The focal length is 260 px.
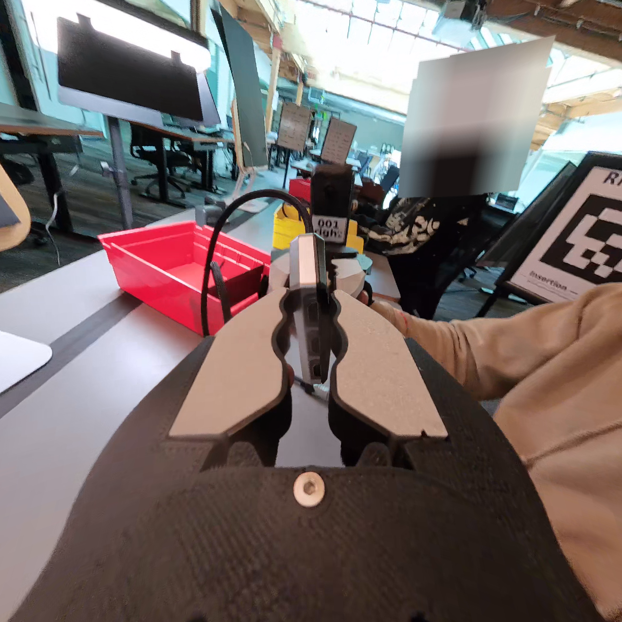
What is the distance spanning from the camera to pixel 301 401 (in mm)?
399

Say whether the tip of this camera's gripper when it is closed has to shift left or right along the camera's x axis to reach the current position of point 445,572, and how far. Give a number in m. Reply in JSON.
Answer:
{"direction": "right", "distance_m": 0.021}

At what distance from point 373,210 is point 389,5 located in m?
5.610

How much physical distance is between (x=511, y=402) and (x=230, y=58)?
3.925ft

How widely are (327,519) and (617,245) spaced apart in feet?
2.515

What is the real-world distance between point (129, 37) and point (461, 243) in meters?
1.021

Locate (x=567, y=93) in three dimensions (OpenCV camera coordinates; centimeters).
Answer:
(447.6, -380.2, 456.1)

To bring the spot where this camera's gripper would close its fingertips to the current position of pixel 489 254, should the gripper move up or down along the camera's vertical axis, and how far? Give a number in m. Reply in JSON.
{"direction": "up", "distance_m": 0.162}

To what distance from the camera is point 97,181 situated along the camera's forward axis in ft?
10.158

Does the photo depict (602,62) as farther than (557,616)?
Yes

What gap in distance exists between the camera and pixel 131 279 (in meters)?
0.475

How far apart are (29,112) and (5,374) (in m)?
2.277

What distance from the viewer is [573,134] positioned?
4949mm

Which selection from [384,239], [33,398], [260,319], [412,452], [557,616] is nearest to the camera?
[557,616]

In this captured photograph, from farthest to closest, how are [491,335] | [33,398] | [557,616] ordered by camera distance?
[491,335], [33,398], [557,616]

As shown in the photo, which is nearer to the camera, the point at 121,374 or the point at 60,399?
the point at 60,399

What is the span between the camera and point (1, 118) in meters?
1.302

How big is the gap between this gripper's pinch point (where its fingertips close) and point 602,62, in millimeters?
6414

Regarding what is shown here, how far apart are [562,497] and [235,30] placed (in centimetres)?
140.5

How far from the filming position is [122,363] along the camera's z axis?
379mm

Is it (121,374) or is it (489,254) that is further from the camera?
(489,254)

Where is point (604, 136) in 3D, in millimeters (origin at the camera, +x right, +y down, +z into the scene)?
(4936, -2941, 4391)

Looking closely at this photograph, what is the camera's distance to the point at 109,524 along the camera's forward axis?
48mm

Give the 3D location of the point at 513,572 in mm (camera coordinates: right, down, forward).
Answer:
(31, 41, 41)

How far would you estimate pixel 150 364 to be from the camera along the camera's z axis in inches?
15.31

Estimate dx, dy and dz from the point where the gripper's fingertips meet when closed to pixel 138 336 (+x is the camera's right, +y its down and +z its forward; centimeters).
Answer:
(-28.2, 5.1, 28.2)

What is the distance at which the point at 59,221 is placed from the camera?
1946 millimetres
